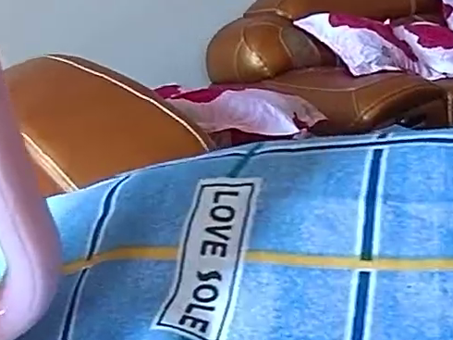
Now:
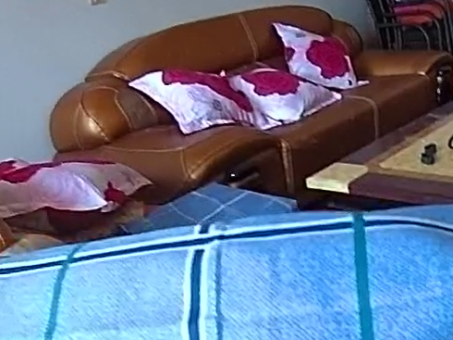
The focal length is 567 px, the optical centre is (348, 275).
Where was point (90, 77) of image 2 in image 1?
[250, 13]
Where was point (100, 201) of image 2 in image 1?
[291, 127]
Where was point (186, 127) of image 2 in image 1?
[355, 69]
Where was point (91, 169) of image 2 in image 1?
[277, 96]
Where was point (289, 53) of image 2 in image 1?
[448, 9]
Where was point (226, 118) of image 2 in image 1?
[393, 65]
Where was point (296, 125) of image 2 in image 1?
out of view
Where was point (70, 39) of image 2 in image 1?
out of view
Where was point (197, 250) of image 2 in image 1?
out of view
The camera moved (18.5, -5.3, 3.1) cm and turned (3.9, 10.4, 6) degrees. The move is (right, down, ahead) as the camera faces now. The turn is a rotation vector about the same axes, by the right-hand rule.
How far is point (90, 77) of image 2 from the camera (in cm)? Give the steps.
Match in image 1: (250, 13)
Lens distortion: too large to triangulate
Depth ≈ 227.2 cm
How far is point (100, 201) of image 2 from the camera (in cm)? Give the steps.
Match in image 1: (291, 127)
Lens distortion: too large to triangulate
Depth ≈ 123.1 cm
